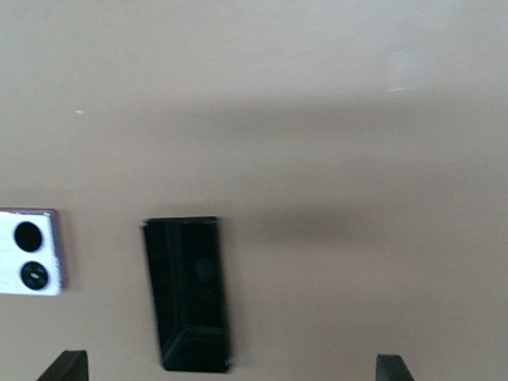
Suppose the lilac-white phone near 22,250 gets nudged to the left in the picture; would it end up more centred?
no
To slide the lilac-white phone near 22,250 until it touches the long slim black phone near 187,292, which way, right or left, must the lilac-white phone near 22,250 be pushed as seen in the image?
right
